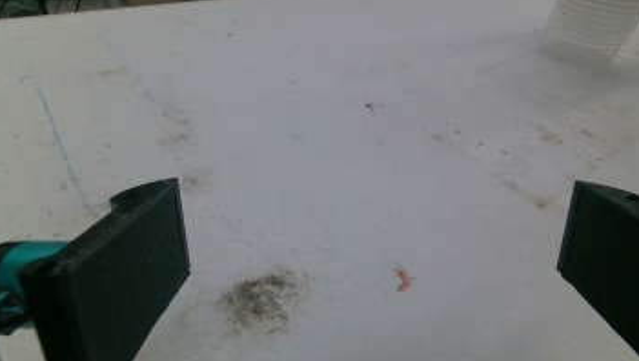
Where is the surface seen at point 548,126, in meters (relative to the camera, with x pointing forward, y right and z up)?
(0.261, 0.155, 0.036)

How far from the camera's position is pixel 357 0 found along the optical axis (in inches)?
18.33

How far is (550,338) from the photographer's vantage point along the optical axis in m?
0.136

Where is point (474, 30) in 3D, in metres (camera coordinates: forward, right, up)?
(0.417, 0.165, 0.160)

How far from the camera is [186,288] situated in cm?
14.2

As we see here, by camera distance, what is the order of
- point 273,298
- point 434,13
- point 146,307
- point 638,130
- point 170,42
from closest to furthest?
1. point 146,307
2. point 273,298
3. point 638,130
4. point 170,42
5. point 434,13

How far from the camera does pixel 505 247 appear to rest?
0.556 feet

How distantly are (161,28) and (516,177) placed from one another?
305 millimetres

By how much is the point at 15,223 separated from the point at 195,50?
0.195 metres

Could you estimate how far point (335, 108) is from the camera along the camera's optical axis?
257 millimetres

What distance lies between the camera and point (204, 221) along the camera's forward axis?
0.557ft

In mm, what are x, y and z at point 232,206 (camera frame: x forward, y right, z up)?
(178, -39, -12)

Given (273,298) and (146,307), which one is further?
(273,298)

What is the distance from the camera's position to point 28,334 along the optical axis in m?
0.110

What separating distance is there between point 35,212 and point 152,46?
0.186 meters

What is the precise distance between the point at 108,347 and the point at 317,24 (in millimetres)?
371

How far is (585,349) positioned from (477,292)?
0.040 m

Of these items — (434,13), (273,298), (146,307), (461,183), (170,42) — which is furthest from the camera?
(434,13)

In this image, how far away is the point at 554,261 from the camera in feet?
0.538

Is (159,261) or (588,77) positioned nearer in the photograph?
(159,261)

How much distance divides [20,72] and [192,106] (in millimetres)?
117

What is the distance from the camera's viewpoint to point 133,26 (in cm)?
34.2
